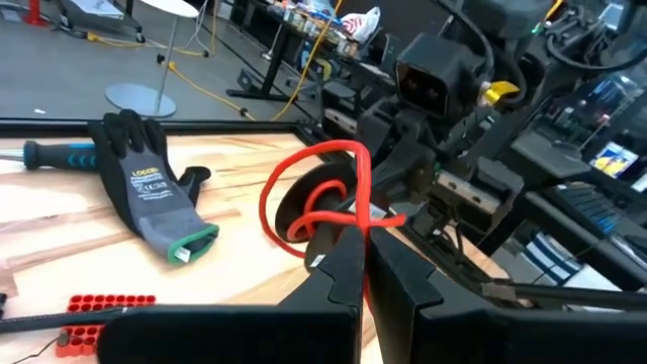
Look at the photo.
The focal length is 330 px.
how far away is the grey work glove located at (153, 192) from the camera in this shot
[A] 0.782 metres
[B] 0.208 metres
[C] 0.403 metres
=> C
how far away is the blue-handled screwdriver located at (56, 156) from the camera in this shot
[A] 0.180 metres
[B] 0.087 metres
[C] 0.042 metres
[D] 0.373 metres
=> D
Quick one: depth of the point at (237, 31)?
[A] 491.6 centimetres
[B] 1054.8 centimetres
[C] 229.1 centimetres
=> A
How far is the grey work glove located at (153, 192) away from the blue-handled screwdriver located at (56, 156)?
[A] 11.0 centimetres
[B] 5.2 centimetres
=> A
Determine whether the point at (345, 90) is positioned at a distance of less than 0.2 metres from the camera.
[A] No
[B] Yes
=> A
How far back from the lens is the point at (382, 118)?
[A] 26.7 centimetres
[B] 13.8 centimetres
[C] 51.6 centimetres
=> A
